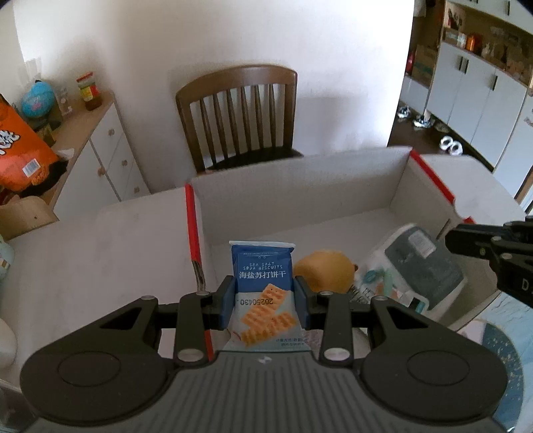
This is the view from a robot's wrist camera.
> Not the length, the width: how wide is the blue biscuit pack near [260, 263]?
1.4 inches.
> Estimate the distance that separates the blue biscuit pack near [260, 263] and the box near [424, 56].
109.4 inches.
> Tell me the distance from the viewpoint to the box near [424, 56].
66.0 inches.
